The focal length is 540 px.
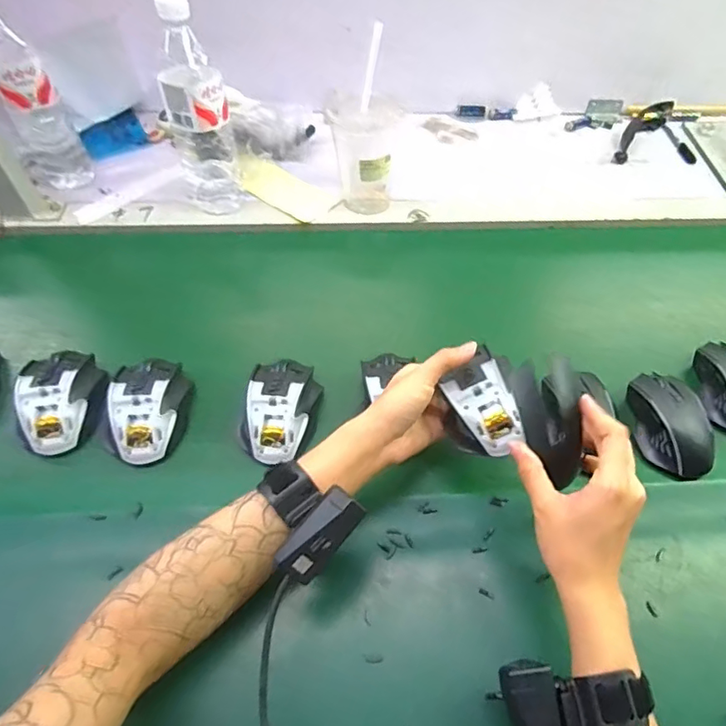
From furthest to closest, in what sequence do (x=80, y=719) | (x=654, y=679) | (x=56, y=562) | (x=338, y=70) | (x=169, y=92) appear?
(x=338, y=70) → (x=169, y=92) → (x=56, y=562) → (x=654, y=679) → (x=80, y=719)

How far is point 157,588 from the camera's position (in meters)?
0.37

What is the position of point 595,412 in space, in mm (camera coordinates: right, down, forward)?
(170, 38, 373)

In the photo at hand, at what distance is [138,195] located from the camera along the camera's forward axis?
0.81 m

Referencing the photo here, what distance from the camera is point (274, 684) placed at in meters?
0.39

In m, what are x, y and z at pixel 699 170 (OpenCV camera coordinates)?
(0.509, -0.284, 0.798)

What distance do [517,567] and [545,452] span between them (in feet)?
0.39

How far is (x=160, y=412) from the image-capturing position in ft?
1.73

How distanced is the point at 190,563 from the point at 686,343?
22.69 inches

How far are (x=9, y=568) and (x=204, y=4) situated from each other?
802 millimetres

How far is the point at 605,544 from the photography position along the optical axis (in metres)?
0.34

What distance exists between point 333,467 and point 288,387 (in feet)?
0.46

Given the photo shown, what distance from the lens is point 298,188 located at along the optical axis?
76.5cm

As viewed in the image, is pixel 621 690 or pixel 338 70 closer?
pixel 621 690

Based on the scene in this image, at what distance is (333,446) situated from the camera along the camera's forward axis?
428 millimetres

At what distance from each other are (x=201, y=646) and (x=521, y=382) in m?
0.31

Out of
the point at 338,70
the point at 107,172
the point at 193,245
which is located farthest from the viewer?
the point at 338,70

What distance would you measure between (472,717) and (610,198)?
70.7cm

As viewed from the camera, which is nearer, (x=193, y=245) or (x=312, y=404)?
(x=312, y=404)

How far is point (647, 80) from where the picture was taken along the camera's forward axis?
888 millimetres

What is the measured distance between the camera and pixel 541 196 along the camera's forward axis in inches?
31.08

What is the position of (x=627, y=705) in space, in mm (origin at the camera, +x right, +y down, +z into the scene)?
(167, 218, 302)

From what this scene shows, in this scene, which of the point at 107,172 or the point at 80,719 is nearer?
the point at 80,719
